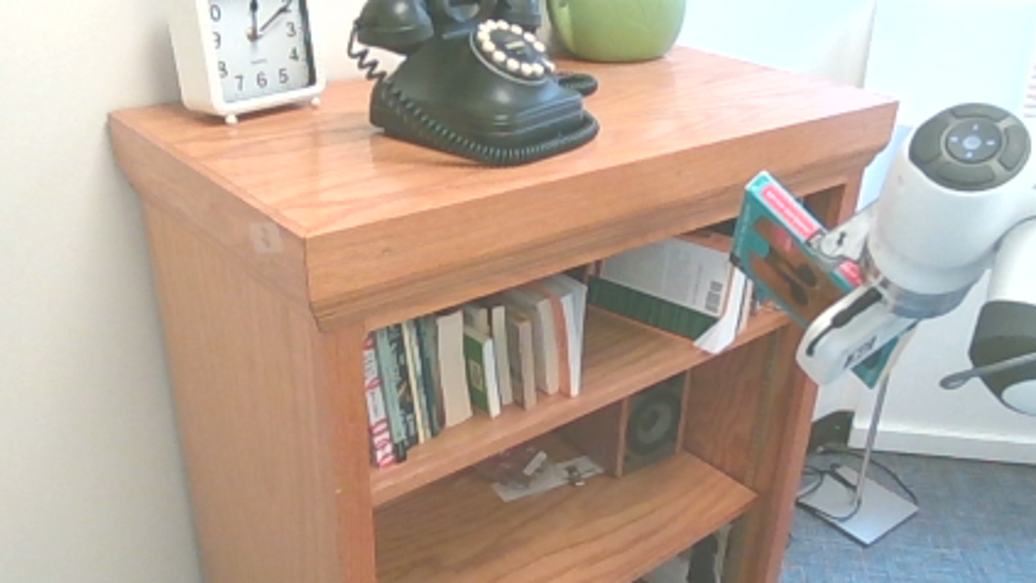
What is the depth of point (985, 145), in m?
0.609
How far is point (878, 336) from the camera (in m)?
0.794
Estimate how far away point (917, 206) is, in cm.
63.5
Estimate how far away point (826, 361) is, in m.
0.780
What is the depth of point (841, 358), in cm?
77.3
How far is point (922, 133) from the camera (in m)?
0.631
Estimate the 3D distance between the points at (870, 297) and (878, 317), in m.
0.021
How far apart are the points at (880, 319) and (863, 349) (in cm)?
3.8
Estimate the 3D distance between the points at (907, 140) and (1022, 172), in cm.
7.3
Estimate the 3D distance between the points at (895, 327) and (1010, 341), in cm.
20.0
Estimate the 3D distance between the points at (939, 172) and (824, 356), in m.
0.203
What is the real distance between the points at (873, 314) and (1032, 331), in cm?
17.5
